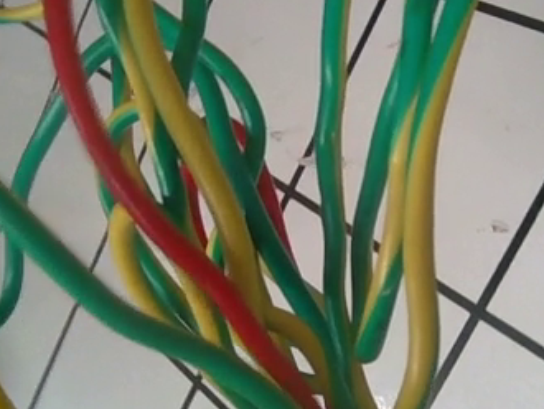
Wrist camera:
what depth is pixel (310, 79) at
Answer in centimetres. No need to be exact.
29 cm
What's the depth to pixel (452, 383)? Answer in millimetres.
228 mm
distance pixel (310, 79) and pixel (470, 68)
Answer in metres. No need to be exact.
0.07 m
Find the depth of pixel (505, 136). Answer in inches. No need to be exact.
9 in
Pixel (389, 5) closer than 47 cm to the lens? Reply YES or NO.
YES
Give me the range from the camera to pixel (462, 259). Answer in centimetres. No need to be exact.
23 cm
